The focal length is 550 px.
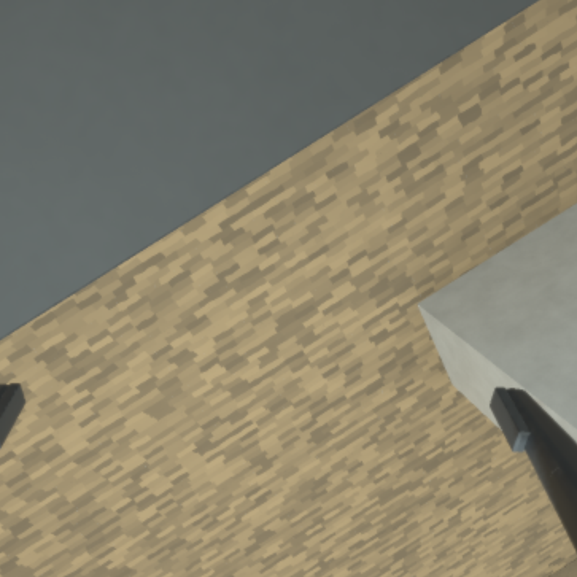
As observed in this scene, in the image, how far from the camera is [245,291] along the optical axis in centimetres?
125.3

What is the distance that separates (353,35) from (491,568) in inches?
81.93

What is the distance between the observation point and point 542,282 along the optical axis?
1247mm

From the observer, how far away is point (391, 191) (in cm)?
127.0

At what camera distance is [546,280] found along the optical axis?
4.089 ft

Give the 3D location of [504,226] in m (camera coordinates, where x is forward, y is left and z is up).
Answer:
(1.394, -0.534, 0.150)

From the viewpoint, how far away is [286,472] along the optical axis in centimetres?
148.3

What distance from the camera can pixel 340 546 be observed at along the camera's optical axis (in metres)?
1.653

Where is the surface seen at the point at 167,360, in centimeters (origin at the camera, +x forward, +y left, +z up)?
(125.7, 27.9, -16.7)

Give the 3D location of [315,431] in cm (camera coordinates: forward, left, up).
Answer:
(145.9, -7.2, -38.7)

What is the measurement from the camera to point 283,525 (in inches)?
61.11

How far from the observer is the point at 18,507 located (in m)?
1.281

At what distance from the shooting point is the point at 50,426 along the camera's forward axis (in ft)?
4.038
